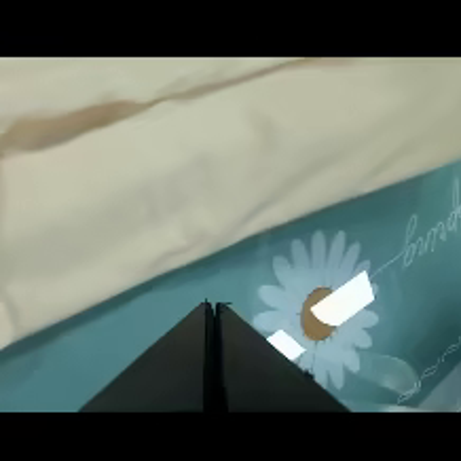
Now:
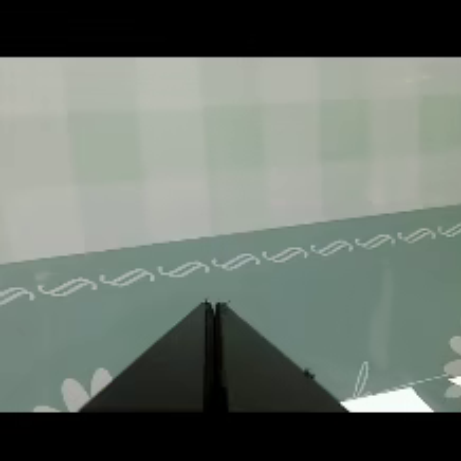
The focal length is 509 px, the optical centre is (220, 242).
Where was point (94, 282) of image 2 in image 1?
out of view
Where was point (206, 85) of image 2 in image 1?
out of view
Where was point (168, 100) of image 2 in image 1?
out of view
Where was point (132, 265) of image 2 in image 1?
out of view
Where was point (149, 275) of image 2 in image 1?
out of view
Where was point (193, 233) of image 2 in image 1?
out of view
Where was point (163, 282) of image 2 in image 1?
out of view
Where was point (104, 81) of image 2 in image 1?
out of view
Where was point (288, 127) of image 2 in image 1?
out of view
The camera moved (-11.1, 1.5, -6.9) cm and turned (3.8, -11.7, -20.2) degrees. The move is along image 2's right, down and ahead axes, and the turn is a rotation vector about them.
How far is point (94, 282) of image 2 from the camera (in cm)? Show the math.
Same point in image 1: out of view, so can't triangulate
Depth by eye ~ 30.0 cm
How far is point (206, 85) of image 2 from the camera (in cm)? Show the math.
Same point in image 1: out of view, so can't triangulate
Depth by eye ~ 30.3 cm
